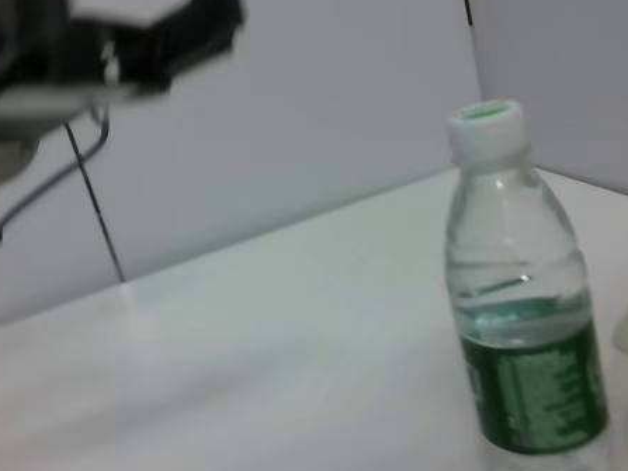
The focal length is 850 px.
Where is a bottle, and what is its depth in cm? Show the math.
Pixel: (514, 265)
Endpoints: (453, 317), (588, 288)
Apparent span = sqrt((588 - 453)^2 + (317 - 288)^2) = 138 px
Actual span ≈ 5.8 cm
Distance from the camera = focal length * actual span / apparent span = 850 * 5.8 / 138 = 35.7 cm
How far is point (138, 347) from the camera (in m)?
0.657
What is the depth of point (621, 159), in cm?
69.7
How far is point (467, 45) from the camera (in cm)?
84.8
